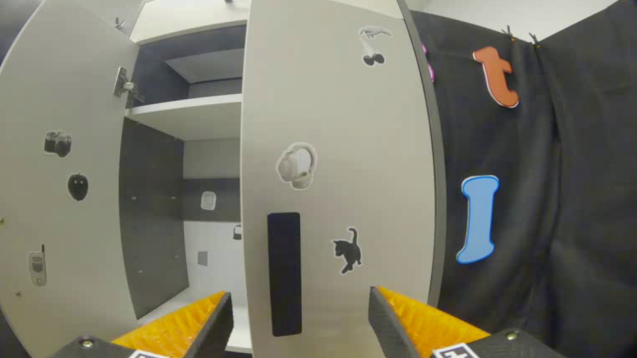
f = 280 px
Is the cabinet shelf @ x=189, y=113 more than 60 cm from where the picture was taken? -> No
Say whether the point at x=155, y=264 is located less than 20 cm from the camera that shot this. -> No
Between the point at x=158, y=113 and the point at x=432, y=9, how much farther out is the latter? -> 127.4 cm
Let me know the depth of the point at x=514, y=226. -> 77.8 cm
